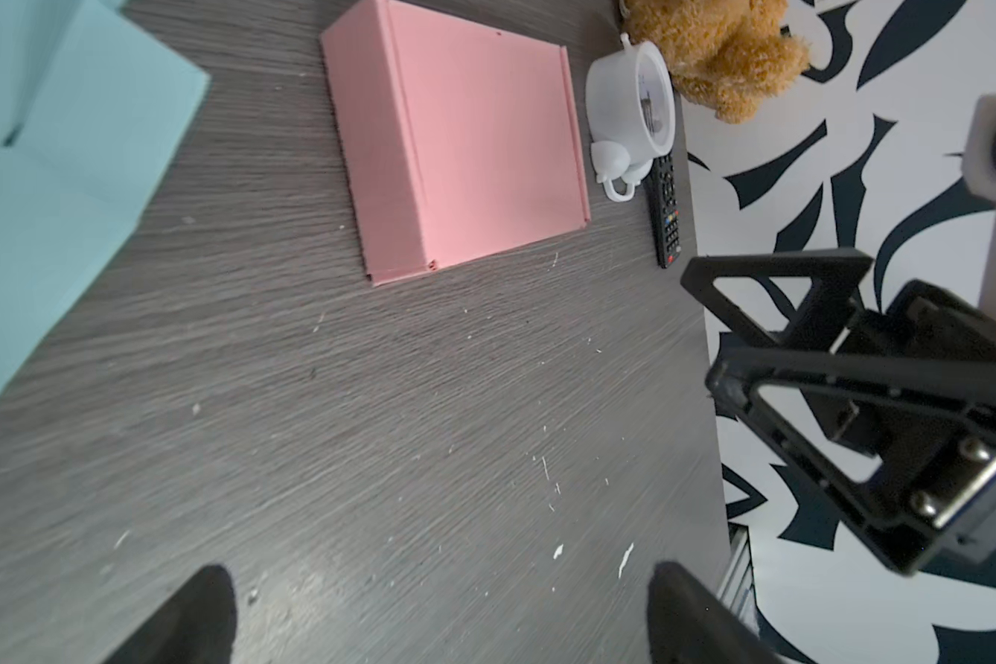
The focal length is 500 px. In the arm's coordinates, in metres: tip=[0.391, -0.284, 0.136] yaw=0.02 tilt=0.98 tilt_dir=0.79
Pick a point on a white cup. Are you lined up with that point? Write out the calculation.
White cup: at (627, 100)
Going straight down, the gripper lands at: (188, 503)
Error right in the picture: about 0.299 m
Error up in the picture: about 0.248 m
Picture right, in the arm's axes = (cos(yaw), sin(yaw)) = (cos(0.02), sin(0.02)) = (1.000, 0.020)
Picture up, in the arm's axes = (-sin(yaw), cos(yaw)) = (-0.020, 1.000)
Move = error right * picture right + error up * picture up = 0.299 * (1.000, 0.020) + 0.248 * (-0.020, 1.000) = (0.294, 0.254) m
New position = tip + move = (0.391, -0.284) + (0.294, 0.254) = (0.685, -0.030) m
Length of the move = sqrt(0.294^2 + 0.254^2) = 0.389 m
Lined up (within 0.02 m)? 0.389 >= 0.02, so no
